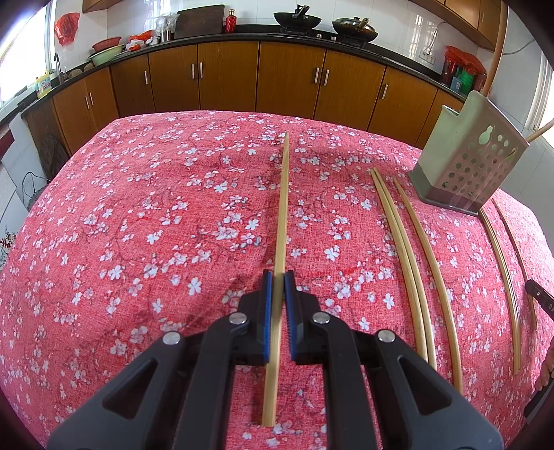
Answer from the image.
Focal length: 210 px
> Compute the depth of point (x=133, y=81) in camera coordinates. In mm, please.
The camera is 1001 millimetres from point (x=133, y=81).
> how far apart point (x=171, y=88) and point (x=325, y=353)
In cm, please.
roughly 158.7 centimetres
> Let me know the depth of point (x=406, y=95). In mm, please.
It's roughly 989 millimetres from the lens.
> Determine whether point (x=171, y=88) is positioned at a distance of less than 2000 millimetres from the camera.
Yes
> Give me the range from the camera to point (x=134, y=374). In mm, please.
44 millimetres or so.
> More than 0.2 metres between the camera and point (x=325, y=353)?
No
